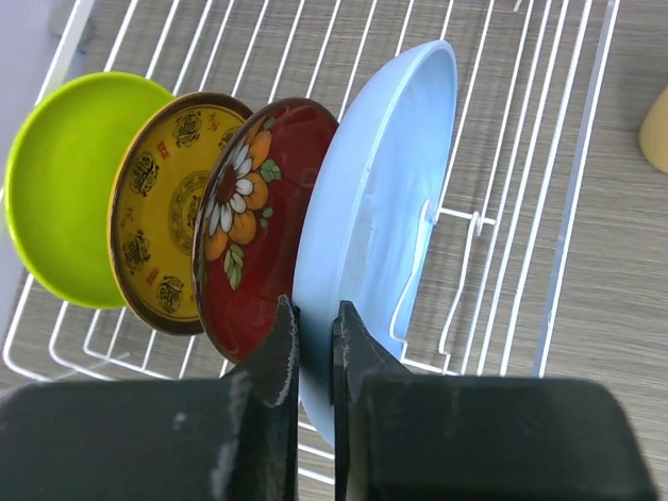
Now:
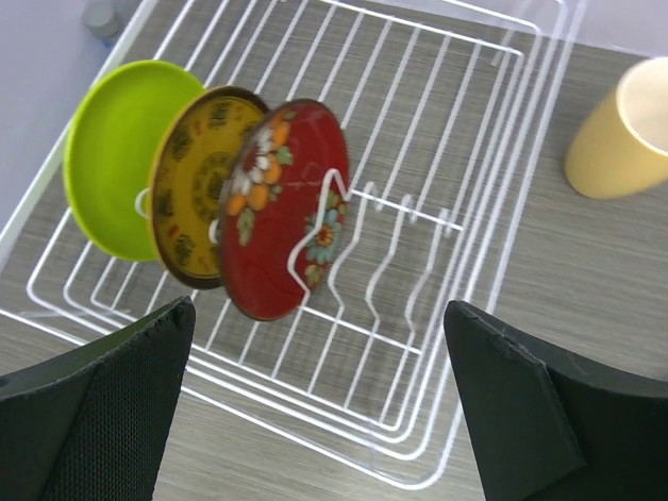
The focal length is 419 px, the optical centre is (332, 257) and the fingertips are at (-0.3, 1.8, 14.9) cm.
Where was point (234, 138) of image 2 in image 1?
[213, 151]
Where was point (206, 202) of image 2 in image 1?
[189, 233]
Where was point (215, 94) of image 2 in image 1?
[178, 105]
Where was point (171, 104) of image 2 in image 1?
[135, 120]
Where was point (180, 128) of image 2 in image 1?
[137, 156]
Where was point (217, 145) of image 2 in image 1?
[192, 164]
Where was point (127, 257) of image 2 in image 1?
[111, 306]
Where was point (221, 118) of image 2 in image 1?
[192, 132]
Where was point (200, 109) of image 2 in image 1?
[161, 128]
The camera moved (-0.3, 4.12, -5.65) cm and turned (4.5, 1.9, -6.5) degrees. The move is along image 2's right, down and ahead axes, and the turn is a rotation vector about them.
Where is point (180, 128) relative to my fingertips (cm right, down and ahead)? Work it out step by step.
Same point in image 1: (137, 156)
Lens distortion: small
With the camera's turn undone = (137, 156) rotated by (-4.5, -1.9, 6.5) degrees = (134, 167)
Shift in x = 134 - 180 = -46 px
Pixels from centre = 134 - 332 = -198 px
Depth = (focal length × move right - pixels from centre × move ahead) / shift = (419 × (-0.3) - (-198) × (-5.65)) / (-46) = (-125.7 - 1118.7) / (-46) = -1244.4 / (-46) = 27.1 cm
Right of the camera ≈ -10.0 cm
Down from the camera ≈ -8.5 cm
From the fingertips = (right, down, depth) - fingertips = (-10.0, -8.5, 27.1) - (-0.3, 1.8, 14.9) = (-9.7, -10.3, 12.2) cm
Between the fingers? no
